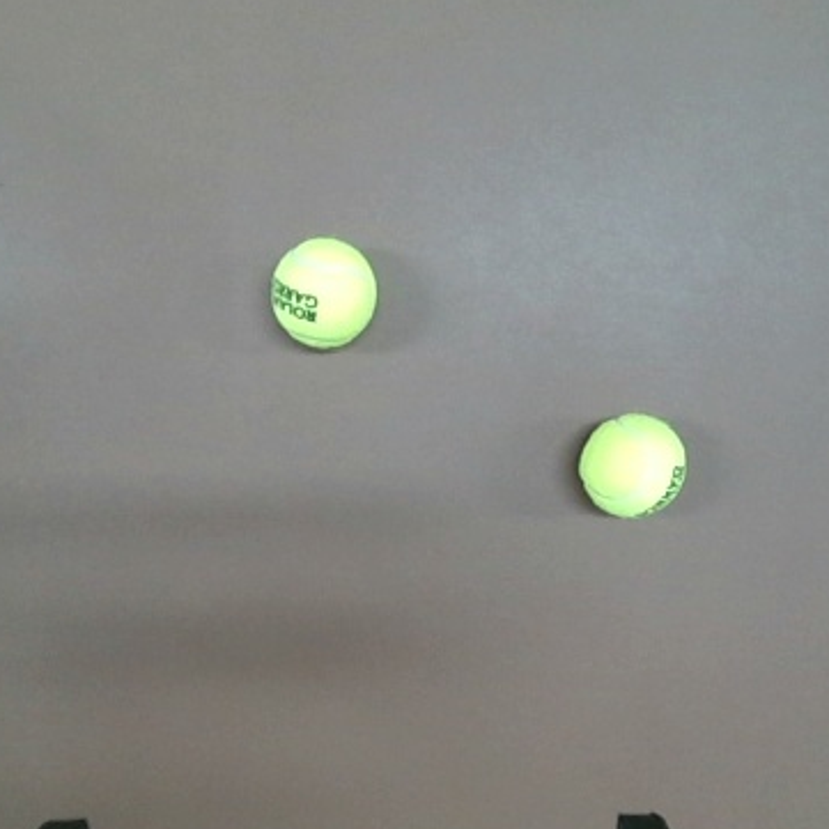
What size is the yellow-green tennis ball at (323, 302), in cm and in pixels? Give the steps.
Actual size ≈ 6.6 cm
Edge pixels: (323, 239), (323, 347)
Size in the image = 347 − 239 = 108 px
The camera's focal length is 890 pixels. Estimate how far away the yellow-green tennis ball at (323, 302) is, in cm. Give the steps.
Depth = focal length × actual size / size in the image = 890 × 6.6 / 108 = 54.4 cm
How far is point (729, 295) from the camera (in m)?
0.60
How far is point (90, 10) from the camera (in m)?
0.58
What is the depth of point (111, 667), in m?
0.66
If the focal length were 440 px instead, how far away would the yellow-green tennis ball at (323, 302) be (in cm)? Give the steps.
Depth = focal length × actual size / size in the image = 440 × 6.6 / 108 = 26.9 cm
